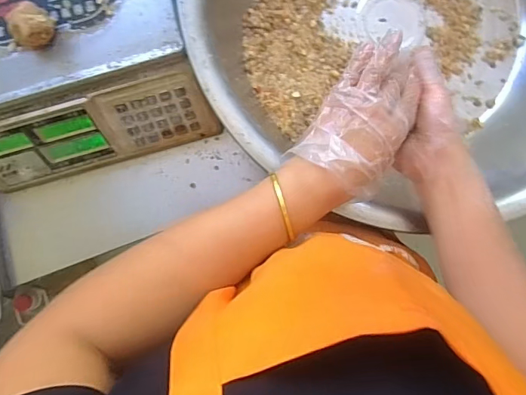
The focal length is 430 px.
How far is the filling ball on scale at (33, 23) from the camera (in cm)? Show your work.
Edge pixels: (6, 25), (56, 25)
Real size ≈ 5.9 cm
Apparent size = 56 − 6 = 50 px
Depth = focal length × real size / apparent size = 430 × 5.9 / 50 = 50.7 cm
